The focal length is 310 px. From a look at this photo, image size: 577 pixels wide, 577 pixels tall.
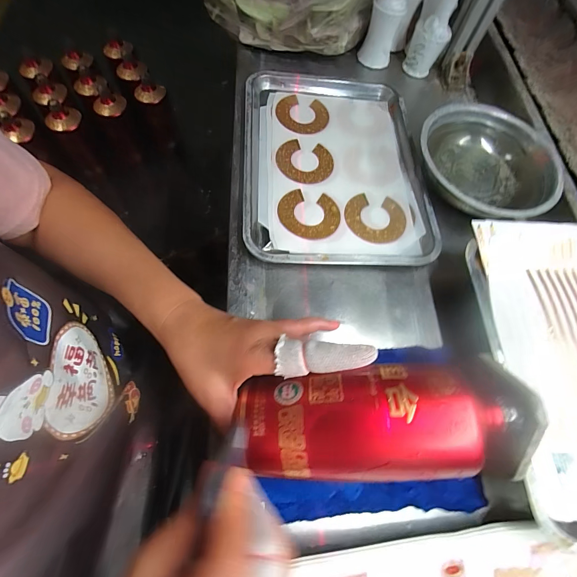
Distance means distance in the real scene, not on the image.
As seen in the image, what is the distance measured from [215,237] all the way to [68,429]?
2.213 feet

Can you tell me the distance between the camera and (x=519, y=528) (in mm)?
280

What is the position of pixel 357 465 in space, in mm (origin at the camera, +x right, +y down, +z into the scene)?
(48, 124, 221)

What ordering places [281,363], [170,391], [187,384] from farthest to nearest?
[170,391]
[187,384]
[281,363]

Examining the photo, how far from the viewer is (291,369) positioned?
0.220 metres

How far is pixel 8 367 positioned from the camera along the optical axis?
0.174 meters

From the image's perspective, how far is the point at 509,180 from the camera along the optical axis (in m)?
0.470

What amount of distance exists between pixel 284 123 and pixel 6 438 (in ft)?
1.613

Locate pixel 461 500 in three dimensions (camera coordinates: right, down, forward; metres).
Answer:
(0.172, 0.210, 0.312)

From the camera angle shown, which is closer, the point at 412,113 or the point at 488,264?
the point at 488,264

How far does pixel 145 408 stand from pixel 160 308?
0.132 meters

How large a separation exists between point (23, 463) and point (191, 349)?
11.5 cm

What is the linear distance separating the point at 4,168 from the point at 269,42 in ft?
1.559

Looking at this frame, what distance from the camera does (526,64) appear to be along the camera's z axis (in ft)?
1.911

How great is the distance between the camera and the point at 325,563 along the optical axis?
10.08 inches

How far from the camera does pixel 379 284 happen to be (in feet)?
1.310

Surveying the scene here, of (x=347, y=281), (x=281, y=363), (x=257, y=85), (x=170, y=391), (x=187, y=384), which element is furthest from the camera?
(x=257, y=85)

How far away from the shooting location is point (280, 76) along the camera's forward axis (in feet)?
1.703

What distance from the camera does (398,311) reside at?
0.389 metres

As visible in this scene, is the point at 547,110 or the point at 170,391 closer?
the point at 170,391

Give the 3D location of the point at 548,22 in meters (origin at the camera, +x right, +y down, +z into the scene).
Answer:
(0.548, -0.559, 0.661)

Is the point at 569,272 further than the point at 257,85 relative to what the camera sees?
No

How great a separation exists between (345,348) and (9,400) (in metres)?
0.204
